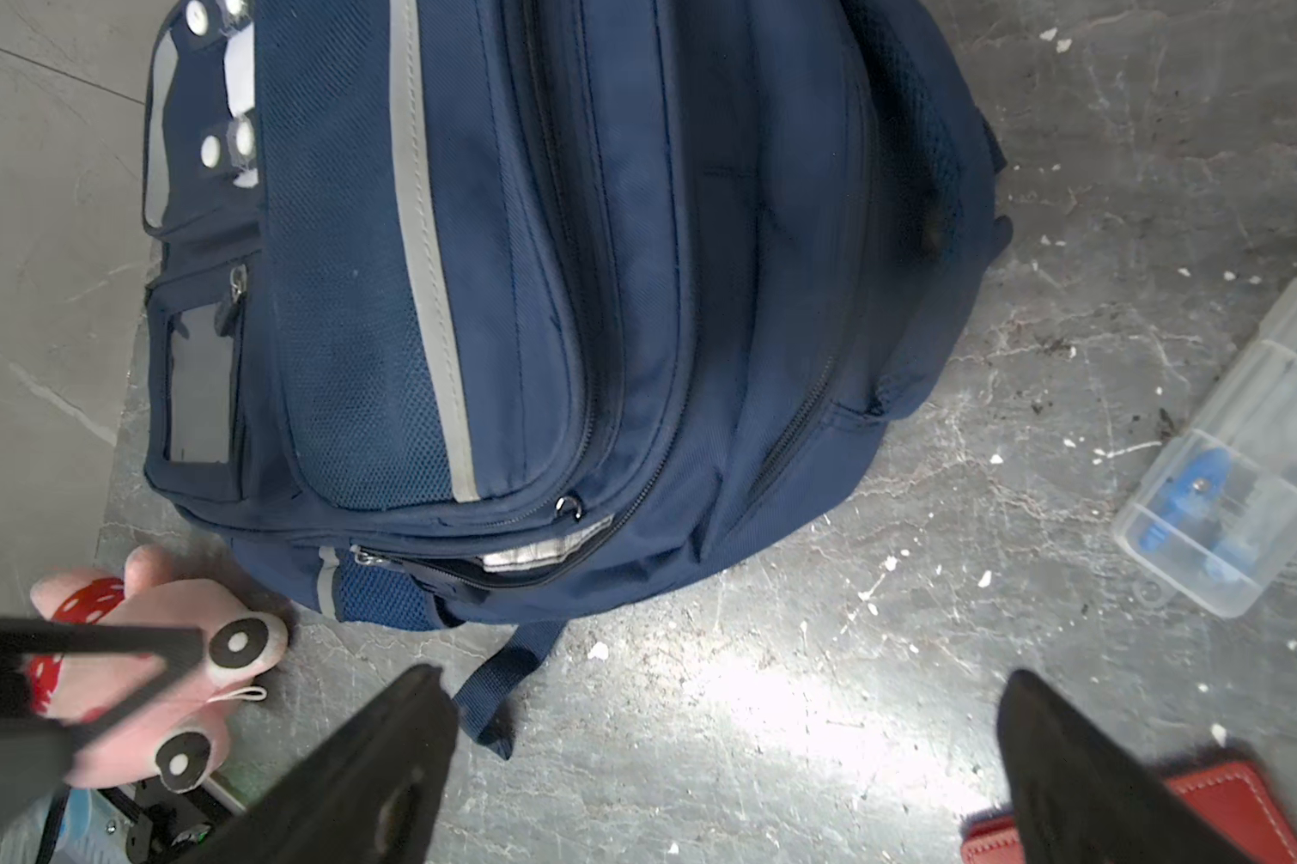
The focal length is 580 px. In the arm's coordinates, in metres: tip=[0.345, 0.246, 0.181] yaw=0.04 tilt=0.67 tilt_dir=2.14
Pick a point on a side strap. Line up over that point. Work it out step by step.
Side strap: at (486, 723)
Spot straight below the gripper: (865, 524)
Gap right in the image ≈ -0.206 m
Gap up in the image ≈ -0.111 m
Image right, in the arm's axes = (cos(yaw), sin(yaw)) = (cos(0.04), sin(0.04)) = (0.999, 0.040)
Image up, in the arm's axes = (-sin(yaw), cos(yaw)) = (-0.040, 0.999)
Move = gap right × image right + gap up × image up = -0.206 × (0.999, 0.040) + (-0.111) × (-0.040, 0.999) = (-0.201, -0.119) m
Target = tip + move = (0.345, 0.246) + (-0.201, -0.119) = (0.144, 0.127) m
Length of the move = √((-0.201)² + (-0.119)²) = 0.234 m
Already lined up (within 0.02 m)? 0.234 ≥ 0.02, so no
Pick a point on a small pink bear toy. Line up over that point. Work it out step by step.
Small pink bear toy: at (171, 741)
Spot straight below the gripper: (865, 524)
Gap right in the image ≈ -0.395 m
Gap up in the image ≈ -0.130 m
Image right, in the arm's axes = (cos(yaw), sin(yaw)) = (cos(0.04), sin(0.04)) = (0.999, 0.040)
Image up, in the arm's axes = (-sin(yaw), cos(yaw)) = (-0.040, 0.999)
Move = gap right × image right + gap up × image up = -0.395 × (0.999, 0.040) + (-0.130) × (-0.040, 0.999) = (-0.389, -0.146) m
Target = tip + move = (0.345, 0.246) + (-0.389, -0.146) = (-0.044, 0.100) m
Length of the move = √((-0.389)² + (-0.146)²) = 0.415 m
Already lined up (within 0.02 m)? 0.415 ≥ 0.02, so no
